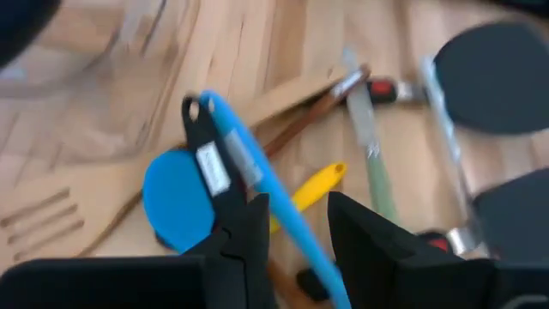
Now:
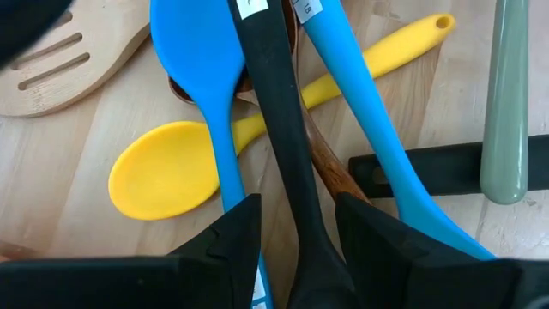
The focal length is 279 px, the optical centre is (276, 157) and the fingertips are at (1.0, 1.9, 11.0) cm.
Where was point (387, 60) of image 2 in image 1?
[309, 197]
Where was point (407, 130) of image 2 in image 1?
[329, 246]
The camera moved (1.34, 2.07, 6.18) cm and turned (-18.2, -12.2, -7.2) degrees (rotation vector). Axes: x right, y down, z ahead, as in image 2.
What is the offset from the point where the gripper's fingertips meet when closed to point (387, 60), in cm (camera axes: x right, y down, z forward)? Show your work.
In image 1: (309, 197)
Lens distortion: small
With the camera's turn undone = (309, 197) rotated by (18.2, 12.2, 7.2) degrees = (372, 115)
Disparity in y = 115 - 60 = 55 px
Pixels from centre = 115 - 157 = -42 px
Depth = (focal length * move down - pixels from centre * move ahead) / disparity = (279 * 2.07 - (-42) * 6.18) / 55 = (577.53 - (-259.56)) / 55 = 837.09 / 55 = 15.2 cm
Right of the camera = (x - centre x) * depth / focal length = (387 - 276) * 15.2 / 279 = 6.0 cm
Down from the camera = (y - centre y) * depth / focal length = (60 - 157) * 15.2 / 279 = -5.3 cm
From the fingertips = (right, down, depth) - fingertips = (6.0, -5.3, 15.2) - (1.0, 1.9, 11.0) = (5.0, -7.2, 4.2) cm
Would the fingertips close on that exact spot? no
